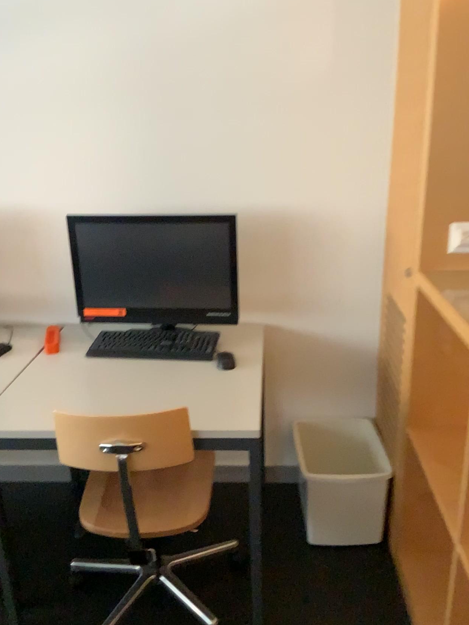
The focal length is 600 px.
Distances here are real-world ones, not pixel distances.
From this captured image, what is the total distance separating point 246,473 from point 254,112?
1.33 meters

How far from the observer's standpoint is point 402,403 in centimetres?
190

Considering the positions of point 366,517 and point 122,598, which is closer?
point 122,598

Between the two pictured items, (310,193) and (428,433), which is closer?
(428,433)

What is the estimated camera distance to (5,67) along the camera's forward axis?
207cm

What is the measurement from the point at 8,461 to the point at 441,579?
180 centimetres

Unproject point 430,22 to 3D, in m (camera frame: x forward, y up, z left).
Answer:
(1.56, 0.76, -0.52)

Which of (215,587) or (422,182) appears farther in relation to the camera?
(215,587)

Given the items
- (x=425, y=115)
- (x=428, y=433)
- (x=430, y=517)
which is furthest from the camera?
(x=430, y=517)

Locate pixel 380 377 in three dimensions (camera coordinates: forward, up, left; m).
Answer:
(2.37, -0.26, -0.58)

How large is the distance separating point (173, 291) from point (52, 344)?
483 millimetres

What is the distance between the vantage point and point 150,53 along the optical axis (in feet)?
6.60

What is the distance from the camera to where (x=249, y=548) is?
6.90 ft

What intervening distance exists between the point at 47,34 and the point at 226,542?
1902 mm

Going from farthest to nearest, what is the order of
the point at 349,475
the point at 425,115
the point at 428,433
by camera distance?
the point at 349,475
the point at 428,433
the point at 425,115

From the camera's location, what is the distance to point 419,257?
5.92ft

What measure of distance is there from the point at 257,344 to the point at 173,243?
1.47ft

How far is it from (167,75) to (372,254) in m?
0.97

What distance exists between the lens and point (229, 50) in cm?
200

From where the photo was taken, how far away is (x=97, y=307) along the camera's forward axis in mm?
2132

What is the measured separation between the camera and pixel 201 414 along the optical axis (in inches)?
65.3

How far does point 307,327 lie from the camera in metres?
2.34

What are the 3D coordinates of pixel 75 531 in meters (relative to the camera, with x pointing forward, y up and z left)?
(2.26, -0.83, 0.60)
